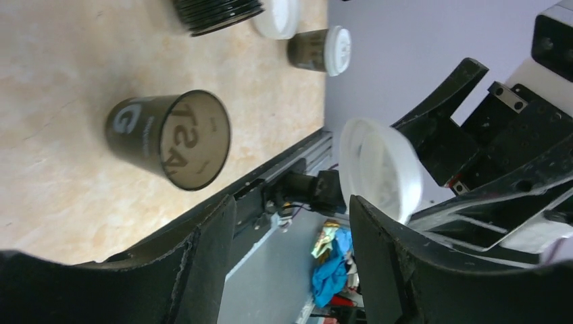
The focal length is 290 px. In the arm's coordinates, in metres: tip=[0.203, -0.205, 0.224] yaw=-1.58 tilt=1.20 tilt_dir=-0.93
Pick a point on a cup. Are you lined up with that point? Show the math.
Cup: pixel (150, 144)
Where the gripper would land if it went straight down: (60, 154)
Error right in the image: about 0.024 m
Error up in the image: about 0.011 m
Image right, in the arm's axes = (cos(yaw), sin(yaw)) = (cos(-1.58), sin(-1.58)) = (-0.009, -1.000)
Image up, in the arm's axes = (-sin(yaw), cos(yaw)) = (1.000, -0.009)
Move = error right * image right + error up * image up = 0.024 * (-0.009, -1.000) + 0.011 * (1.000, -0.009) = (0.011, -0.024) m
Goal = tip + move = (0.203, -0.205) + (0.011, -0.024) = (0.214, -0.229) m
Length of the move = sqrt(0.011^2 + (-0.024)^2) = 0.026 m
Lined up (within 0.02 m)? 0.026 >= 0.02, so no
